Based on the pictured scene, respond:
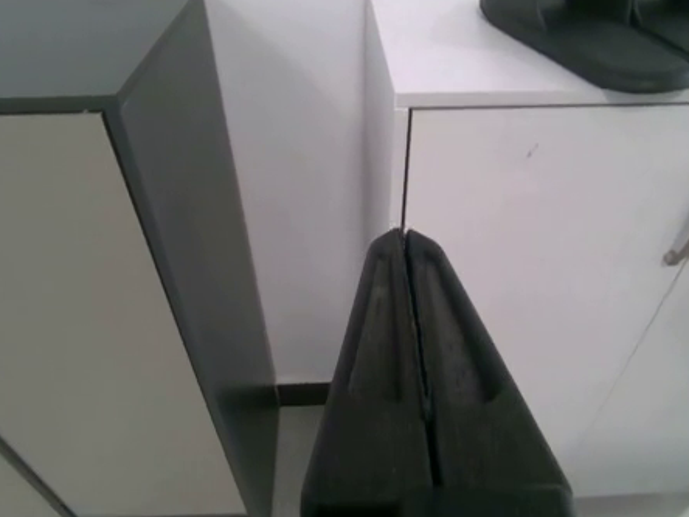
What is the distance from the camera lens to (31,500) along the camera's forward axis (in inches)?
29.23

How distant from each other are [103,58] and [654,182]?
463mm

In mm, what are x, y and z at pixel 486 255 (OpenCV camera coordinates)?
(130, -2, 454)

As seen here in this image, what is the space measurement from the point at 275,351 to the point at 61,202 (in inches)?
26.61

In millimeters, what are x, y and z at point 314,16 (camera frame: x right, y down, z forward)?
(-36, -294, 618)

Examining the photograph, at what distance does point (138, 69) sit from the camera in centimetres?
40.1

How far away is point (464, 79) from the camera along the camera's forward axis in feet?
1.214

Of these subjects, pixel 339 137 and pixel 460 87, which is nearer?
pixel 460 87

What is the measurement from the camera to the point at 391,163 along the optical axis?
15.67 inches

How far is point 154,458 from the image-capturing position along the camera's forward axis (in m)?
0.675

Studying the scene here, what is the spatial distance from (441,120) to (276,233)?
50.9cm

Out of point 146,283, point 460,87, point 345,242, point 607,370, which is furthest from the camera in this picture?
point 345,242

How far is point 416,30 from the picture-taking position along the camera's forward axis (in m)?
0.462

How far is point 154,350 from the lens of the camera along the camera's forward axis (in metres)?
0.526

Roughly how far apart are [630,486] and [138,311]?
2.752 feet

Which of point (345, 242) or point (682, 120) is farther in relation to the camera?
point (345, 242)

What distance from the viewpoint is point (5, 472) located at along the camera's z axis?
68.5 centimetres

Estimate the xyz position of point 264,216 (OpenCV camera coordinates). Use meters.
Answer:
(-0.126, -0.066, 0.817)

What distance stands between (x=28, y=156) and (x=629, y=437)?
0.805 m

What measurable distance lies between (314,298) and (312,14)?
490mm

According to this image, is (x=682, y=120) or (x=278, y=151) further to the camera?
(x=278, y=151)

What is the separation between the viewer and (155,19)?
1.602 ft

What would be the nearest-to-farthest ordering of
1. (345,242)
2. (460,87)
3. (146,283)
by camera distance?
(460,87) → (146,283) → (345,242)
